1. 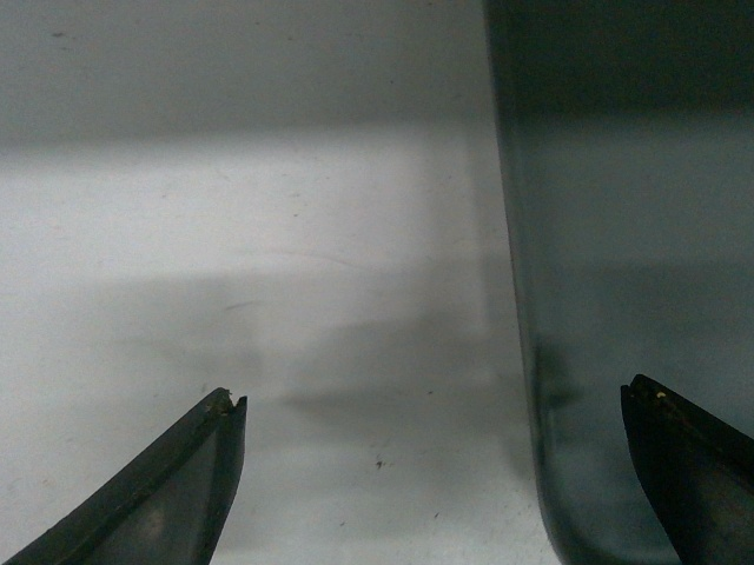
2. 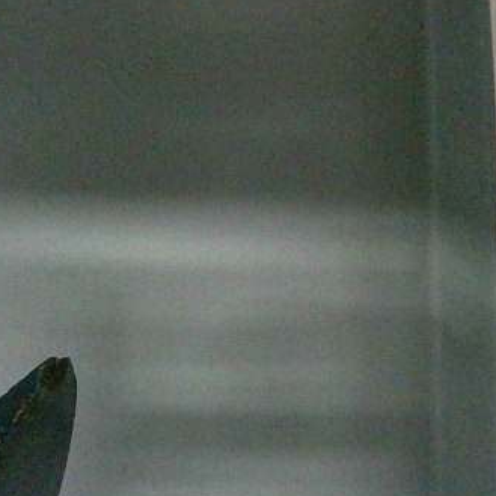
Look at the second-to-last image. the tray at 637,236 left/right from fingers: Right 0.054 m.
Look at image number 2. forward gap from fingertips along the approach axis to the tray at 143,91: 0.061 m.
